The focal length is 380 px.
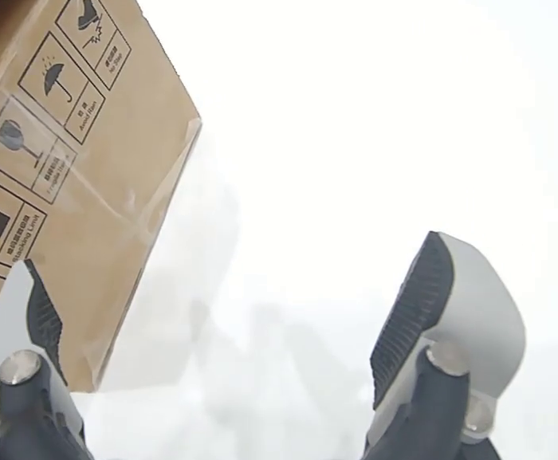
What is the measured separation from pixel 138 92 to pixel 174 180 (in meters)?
0.082

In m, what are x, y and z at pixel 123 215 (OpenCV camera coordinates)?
(-0.108, -0.007, 0.258)

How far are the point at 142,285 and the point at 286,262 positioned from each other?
0.112 meters

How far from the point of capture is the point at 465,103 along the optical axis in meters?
0.288

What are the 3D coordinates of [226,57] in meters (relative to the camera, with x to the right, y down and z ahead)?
(-0.049, -0.159, 0.353)

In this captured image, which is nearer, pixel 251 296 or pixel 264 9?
pixel 251 296

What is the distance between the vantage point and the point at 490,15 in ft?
1.015

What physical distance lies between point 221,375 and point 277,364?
39 mm

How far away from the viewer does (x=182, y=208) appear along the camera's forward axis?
30.5 centimetres

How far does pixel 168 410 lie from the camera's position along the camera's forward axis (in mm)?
253

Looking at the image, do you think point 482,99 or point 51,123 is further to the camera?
point 482,99

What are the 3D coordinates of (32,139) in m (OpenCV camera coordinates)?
(-0.123, -0.043, 0.180)

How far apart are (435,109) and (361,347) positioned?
181 mm

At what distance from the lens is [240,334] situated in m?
0.262

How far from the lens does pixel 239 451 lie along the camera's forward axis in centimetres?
23.7

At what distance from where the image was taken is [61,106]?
19.3 centimetres

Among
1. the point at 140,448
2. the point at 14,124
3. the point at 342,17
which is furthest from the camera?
the point at 342,17

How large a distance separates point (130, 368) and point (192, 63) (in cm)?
27.5

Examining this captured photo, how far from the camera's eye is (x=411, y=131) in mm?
289

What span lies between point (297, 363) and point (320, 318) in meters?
0.031

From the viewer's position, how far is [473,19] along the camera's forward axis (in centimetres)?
31.2

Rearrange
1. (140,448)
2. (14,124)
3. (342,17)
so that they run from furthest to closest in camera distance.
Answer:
(342,17) > (140,448) > (14,124)

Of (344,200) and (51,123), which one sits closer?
(51,123)
